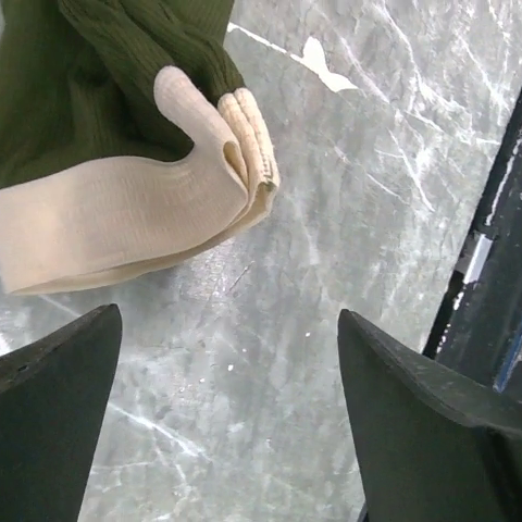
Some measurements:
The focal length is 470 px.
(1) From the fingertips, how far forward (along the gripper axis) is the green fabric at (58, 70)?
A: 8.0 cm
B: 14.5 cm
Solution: A
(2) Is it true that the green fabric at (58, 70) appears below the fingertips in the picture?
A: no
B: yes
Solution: A
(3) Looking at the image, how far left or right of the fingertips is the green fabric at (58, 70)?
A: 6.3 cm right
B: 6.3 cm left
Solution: B
